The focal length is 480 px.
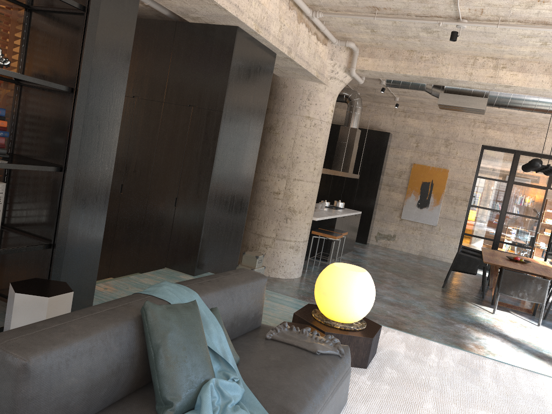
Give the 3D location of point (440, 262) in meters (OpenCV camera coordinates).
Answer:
(4.15, 1.41, 12.07)

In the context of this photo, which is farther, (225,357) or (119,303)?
(225,357)

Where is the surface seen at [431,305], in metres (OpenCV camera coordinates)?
(2.45, 1.55, 7.54)

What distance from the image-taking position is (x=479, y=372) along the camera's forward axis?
3.78 meters

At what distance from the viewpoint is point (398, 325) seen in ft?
20.1

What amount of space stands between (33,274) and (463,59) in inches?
230

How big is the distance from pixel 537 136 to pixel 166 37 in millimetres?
9906

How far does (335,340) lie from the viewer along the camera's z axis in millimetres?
2769

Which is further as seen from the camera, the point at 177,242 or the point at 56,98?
the point at 177,242

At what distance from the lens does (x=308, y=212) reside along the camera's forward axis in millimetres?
7513

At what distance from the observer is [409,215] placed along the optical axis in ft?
41.7

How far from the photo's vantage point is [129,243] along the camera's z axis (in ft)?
17.4

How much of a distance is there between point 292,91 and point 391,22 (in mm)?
1874

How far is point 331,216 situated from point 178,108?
15.1 ft

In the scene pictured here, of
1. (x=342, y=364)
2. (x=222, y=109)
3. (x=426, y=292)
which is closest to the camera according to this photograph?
(x=342, y=364)

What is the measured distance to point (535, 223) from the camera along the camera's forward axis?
11.8m

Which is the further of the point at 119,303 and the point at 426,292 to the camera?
the point at 426,292

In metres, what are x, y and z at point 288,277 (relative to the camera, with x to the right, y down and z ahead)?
(0.19, 1.11, 7.50)

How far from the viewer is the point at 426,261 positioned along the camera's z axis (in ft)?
38.8

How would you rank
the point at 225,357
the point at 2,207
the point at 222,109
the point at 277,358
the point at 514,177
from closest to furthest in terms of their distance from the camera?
the point at 225,357, the point at 277,358, the point at 2,207, the point at 222,109, the point at 514,177

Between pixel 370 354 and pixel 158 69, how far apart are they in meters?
3.58

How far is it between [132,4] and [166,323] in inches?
95.9

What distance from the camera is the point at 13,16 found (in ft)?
10.5
